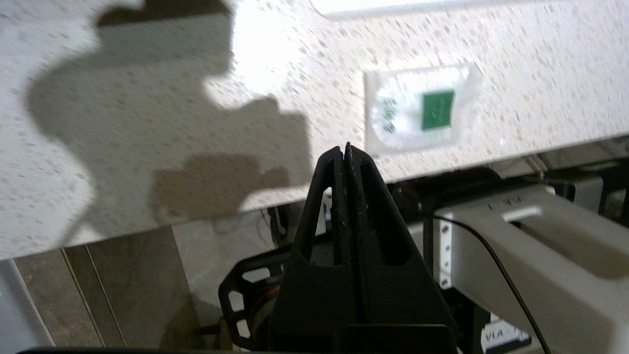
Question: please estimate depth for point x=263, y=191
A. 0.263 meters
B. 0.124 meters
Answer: A.

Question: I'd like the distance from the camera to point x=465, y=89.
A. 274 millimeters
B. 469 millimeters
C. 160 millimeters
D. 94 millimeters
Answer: A.

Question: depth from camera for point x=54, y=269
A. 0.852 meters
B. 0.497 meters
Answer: B.

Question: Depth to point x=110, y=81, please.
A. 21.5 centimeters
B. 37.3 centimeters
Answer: A.

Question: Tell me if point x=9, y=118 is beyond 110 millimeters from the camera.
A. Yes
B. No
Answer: A.

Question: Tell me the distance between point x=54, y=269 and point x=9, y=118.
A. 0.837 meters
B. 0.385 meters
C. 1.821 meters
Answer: B.

